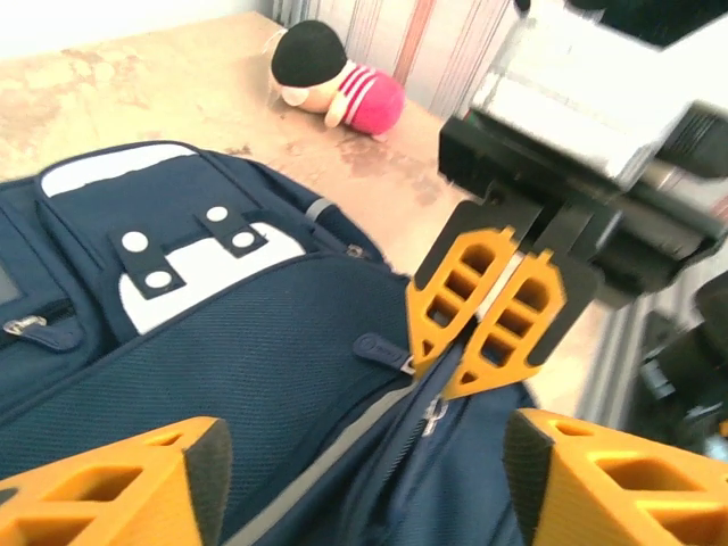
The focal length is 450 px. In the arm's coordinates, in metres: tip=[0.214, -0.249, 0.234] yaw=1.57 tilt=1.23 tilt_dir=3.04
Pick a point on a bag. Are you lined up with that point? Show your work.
Bag: at (229, 342)
Going straight down, the gripper lands: below the image
Error right in the image ≈ -0.043 m
Error up in the image ≈ 0.097 m
Image right, in the arm's axes = (cos(yaw), sin(yaw)) = (cos(1.57), sin(1.57)) = (0.001, 1.000)
Image up, in the arm's axes = (-sin(yaw), cos(yaw)) = (-1.000, 0.001)
Move = error right × image right + error up × image up = -0.043 × (0.001, 1.000) + 0.097 × (-1.000, 0.001) = (-0.097, -0.043) m
Target = tip + move = (0.214, -0.249) + (-0.097, -0.043) = (0.117, -0.292) m
Distance to move = √((-0.097)² + (-0.043)²) = 0.106 m
Lined up (within 0.02 m)? 0.106 ≥ 0.02, so no
